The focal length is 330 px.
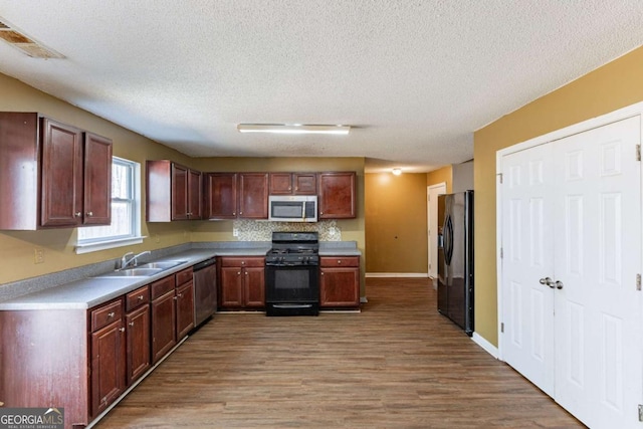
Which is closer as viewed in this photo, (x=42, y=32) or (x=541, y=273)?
(x=42, y=32)

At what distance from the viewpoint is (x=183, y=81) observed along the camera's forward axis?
2.37m

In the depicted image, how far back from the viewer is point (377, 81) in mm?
2365

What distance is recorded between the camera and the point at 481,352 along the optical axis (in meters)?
3.45

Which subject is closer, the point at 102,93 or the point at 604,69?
the point at 604,69

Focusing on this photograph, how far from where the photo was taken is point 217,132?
375cm

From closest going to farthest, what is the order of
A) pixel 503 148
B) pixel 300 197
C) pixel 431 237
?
pixel 503 148
pixel 300 197
pixel 431 237

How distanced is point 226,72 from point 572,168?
2.55 m

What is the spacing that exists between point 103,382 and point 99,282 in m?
0.81

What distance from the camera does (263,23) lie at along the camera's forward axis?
1.66m

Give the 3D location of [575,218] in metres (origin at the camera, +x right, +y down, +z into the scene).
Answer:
(1.83, 0.03, 2.36)

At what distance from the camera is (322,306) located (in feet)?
15.9

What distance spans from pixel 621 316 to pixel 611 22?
1.67 metres

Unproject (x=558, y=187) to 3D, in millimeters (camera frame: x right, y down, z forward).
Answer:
(1819, -209, 2516)

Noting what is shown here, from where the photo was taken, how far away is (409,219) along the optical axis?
7480mm

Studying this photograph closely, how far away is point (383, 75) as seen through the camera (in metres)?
2.26

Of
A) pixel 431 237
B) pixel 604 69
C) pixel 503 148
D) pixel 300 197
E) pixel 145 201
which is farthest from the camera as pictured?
pixel 431 237

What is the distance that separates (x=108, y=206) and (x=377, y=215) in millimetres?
5616

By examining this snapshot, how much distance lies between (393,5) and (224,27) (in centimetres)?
85

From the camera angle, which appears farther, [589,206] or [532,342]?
[532,342]

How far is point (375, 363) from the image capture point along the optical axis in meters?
3.20

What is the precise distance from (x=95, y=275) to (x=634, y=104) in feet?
14.0

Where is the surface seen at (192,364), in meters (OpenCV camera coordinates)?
(-1.27, 1.47, 3.21)
